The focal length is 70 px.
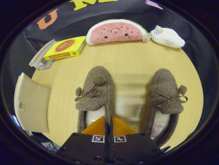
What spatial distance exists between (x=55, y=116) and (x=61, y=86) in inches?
5.46

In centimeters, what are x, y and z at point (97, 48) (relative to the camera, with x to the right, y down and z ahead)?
(-6.3, -19.5, 32.6)

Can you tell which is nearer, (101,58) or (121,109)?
(121,109)

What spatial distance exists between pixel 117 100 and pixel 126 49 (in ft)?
0.801

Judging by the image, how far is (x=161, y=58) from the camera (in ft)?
0.756

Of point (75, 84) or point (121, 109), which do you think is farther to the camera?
point (75, 84)

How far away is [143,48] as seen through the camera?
0.272 metres

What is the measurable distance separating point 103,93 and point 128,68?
14.1 cm

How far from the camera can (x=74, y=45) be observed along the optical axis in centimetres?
30.6

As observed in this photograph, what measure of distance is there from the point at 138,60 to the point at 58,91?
333 mm

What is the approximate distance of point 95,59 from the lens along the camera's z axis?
287mm

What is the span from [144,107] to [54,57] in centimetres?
48.9

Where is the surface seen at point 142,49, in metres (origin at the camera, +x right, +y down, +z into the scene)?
(0.144, -0.166, 0.271)

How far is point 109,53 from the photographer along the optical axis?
291mm

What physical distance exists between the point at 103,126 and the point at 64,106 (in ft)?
0.585

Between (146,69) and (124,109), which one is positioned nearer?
(124,109)

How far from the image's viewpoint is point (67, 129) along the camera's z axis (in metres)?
0.157

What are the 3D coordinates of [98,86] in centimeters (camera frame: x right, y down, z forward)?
(-2.3, 0.9, 15.5)

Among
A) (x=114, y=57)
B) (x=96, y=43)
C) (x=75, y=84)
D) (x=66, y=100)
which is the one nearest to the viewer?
(x=66, y=100)

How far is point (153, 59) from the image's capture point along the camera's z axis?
236 millimetres

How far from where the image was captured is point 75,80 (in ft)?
0.810

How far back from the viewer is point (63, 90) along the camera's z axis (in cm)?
23.2

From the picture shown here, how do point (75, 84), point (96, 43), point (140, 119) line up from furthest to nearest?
1. point (96, 43)
2. point (75, 84)
3. point (140, 119)
